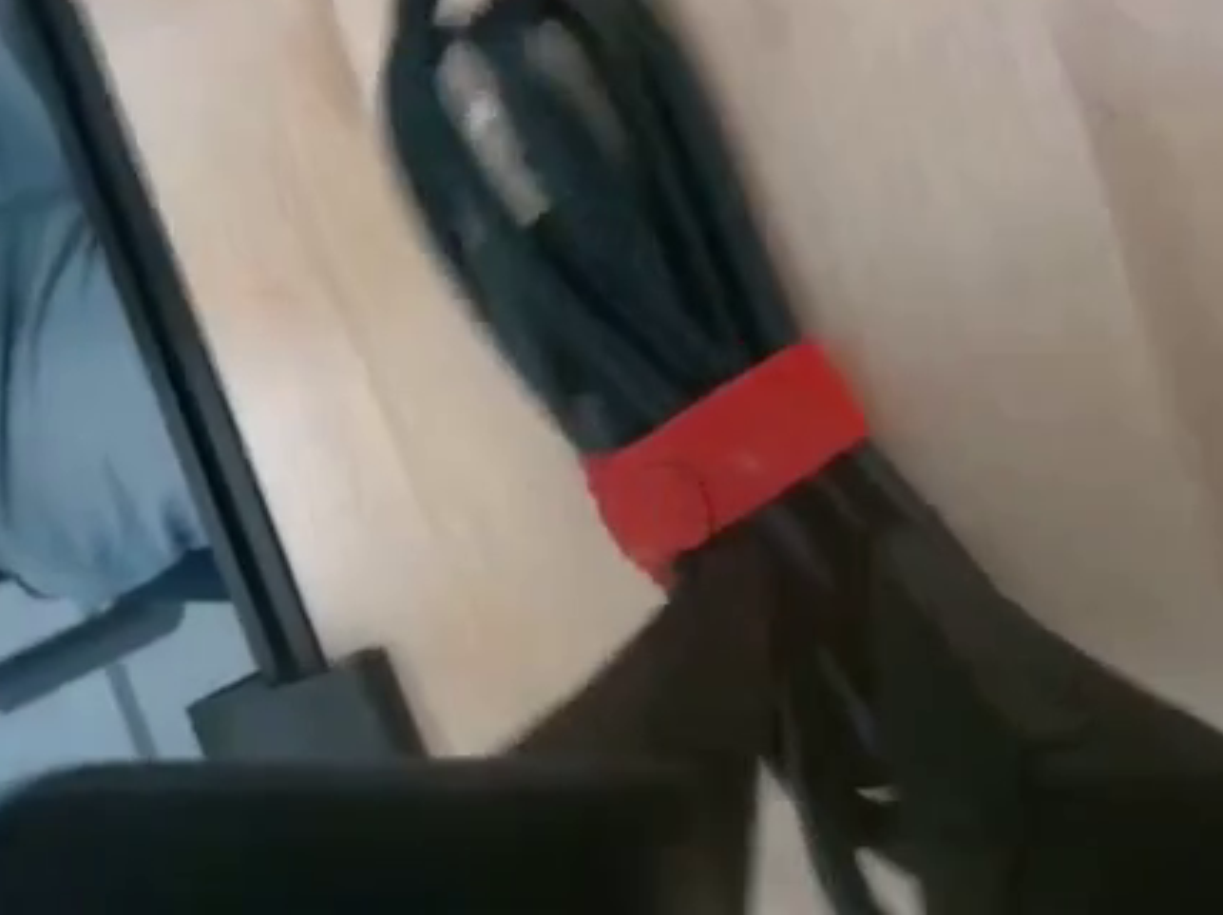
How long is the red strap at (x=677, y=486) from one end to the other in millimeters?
Around 30 millimeters

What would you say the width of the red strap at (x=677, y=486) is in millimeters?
Around 13 millimeters

